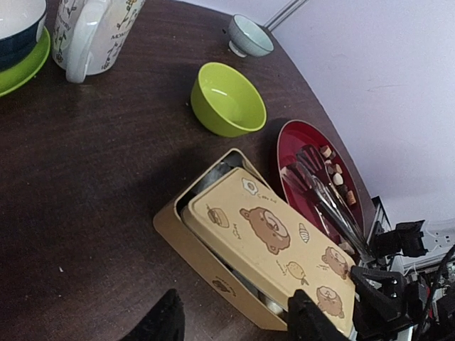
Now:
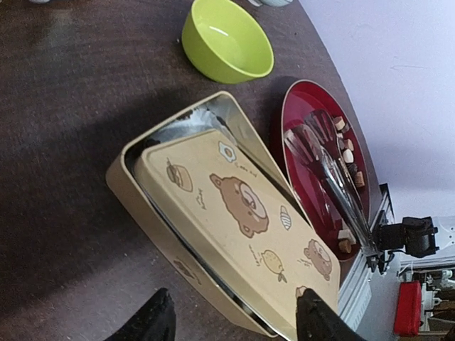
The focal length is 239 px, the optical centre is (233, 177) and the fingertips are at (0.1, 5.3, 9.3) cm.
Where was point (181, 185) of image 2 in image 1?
[220, 223]
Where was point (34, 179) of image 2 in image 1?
[98, 229]
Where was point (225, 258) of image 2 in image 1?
[260, 273]
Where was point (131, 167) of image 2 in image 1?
[181, 216]
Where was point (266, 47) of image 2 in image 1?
[259, 103]
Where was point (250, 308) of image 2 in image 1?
[280, 309]
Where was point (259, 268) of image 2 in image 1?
[285, 276]
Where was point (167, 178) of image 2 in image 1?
[209, 221]
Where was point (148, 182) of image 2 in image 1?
[196, 227]
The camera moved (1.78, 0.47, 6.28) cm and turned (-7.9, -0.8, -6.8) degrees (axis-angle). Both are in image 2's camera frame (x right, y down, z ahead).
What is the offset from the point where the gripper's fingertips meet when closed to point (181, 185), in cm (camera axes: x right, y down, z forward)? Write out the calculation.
Match in image 1: (220, 223)
Lens distortion: small
Corrected for the turn = (220, 223) rotated by (7.9, 0.8, 6.8) degrees = (220, 188)
Shift in x = 220 - 181 = 39 px
Pixels from centre = 220 - 233 = -13 px
Depth = (focal length × move right - pixels from centre × move ahead) / shift = (239 × 1.78 - (-13) × 6.28) / 39 = (425.42 - (-81.64)) / 39 = 507.06 / 39 = 13.0 cm
Right of the camera = (x - centre x) × depth / focal length = (181 - 233) × 13.0 / 239 = -2.8 cm
Down from the camera = (y - centre y) × depth / focal length = (185 - 177) × 13.0 / 239 = 0.4 cm
From the fingertips = (right, down, depth) - fingertips = (-2.8, 0.4, 13.0) - (0.1, 5.3, 9.3) = (-2.9, -4.9, 3.7) cm
Would closing now pinch that exact spot? no
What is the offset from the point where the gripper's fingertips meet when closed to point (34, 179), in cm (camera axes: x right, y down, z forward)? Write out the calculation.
Match in image 1: (98, 229)
Lens distortion: too large to triangulate
Estimated depth ≈ 12.5 cm
Right of the camera ≈ -13.7 cm
Down from the camera ≈ 0.1 cm
From the fingertips = (right, down, depth) - fingertips = (-13.7, 0.1, 12.5) - (0.1, 5.3, 9.3) = (-13.8, -5.2, 3.2) cm
Would closing now pinch that exact spot? no
